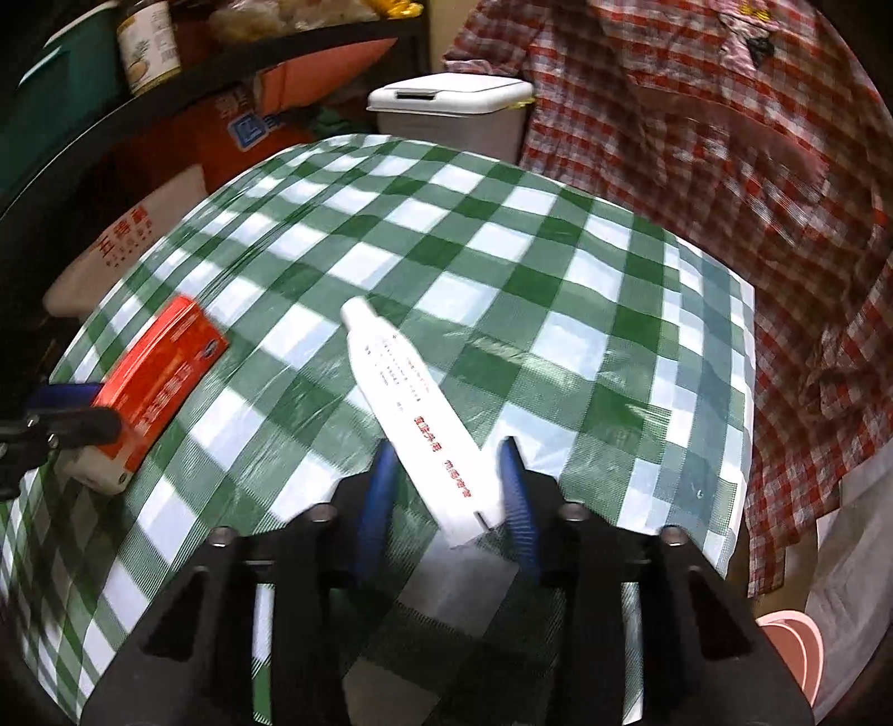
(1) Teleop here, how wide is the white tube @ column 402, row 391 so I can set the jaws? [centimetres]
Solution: Approximately 2.7 centimetres
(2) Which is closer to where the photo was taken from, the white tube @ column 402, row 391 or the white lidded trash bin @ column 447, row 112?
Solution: The white tube
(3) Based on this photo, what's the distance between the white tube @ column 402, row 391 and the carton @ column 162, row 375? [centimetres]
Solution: Approximately 12.1 centimetres
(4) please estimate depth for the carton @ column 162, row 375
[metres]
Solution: Approximately 0.124 metres
